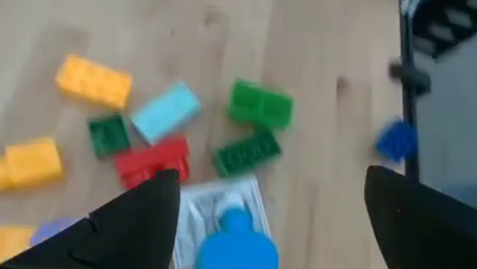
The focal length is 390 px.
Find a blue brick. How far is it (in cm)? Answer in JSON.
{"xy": [173, 108], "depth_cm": 37.6}
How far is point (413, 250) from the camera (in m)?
0.082
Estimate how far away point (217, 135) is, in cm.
39.3
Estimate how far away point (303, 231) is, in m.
0.378
